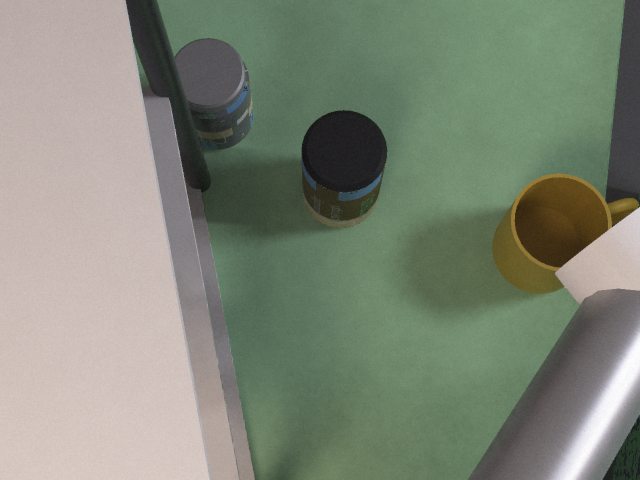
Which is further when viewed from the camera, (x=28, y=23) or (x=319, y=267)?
(x=319, y=267)

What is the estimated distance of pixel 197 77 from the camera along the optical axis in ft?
2.94

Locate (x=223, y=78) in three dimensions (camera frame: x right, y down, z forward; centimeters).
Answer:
(-7.6, -12.8, 89.7)

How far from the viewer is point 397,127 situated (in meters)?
1.00

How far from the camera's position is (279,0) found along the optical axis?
102.7 cm

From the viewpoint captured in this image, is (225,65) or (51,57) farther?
(225,65)

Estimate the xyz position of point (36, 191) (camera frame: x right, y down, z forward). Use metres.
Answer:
(-0.128, -0.022, 0.511)

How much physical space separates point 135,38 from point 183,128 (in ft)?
0.53

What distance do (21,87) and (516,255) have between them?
0.48m

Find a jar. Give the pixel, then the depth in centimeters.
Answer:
[216,92], 89.4 centimeters

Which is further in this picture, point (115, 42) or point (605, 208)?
point (605, 208)

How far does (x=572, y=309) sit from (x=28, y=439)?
1.927ft

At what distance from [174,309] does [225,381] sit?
0.45 m

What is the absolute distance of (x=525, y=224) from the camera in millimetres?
977

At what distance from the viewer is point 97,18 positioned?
0.53 meters

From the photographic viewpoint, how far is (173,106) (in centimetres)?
77.5

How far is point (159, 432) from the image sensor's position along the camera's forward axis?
0.49m

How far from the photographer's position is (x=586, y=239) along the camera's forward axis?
0.95 metres
